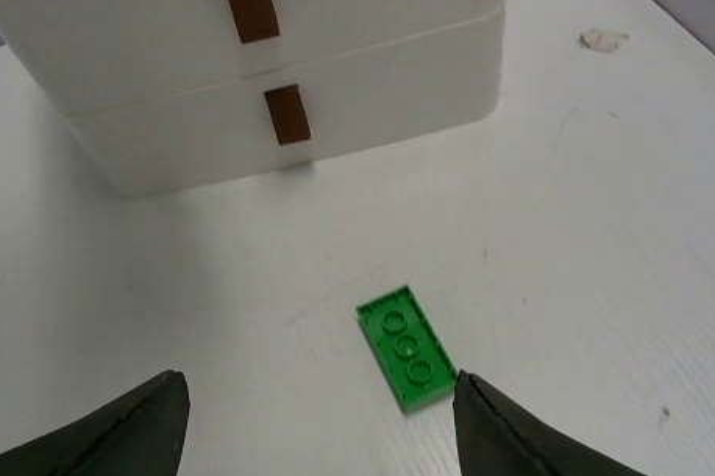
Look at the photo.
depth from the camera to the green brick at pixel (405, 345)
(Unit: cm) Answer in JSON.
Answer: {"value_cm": 32.4}
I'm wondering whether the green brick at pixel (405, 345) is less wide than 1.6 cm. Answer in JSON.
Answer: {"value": false}
